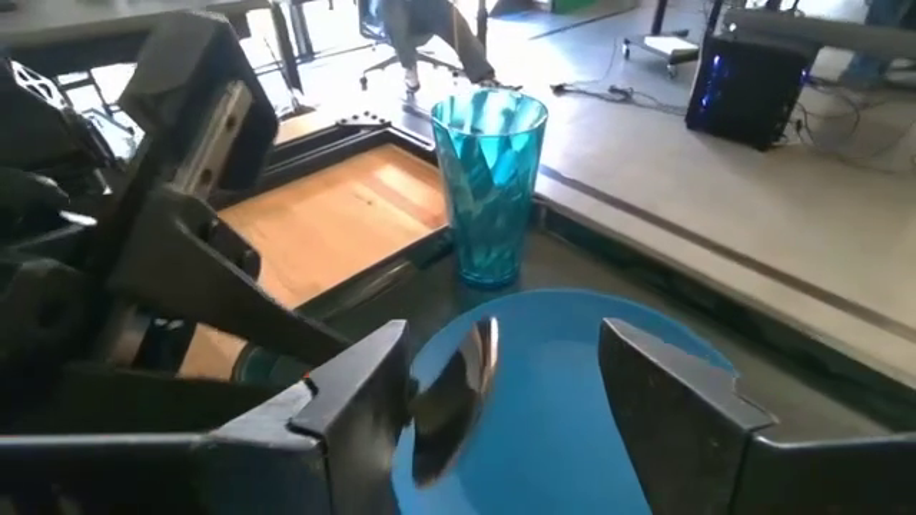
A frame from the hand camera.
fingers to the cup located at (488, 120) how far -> about 34.4 cm
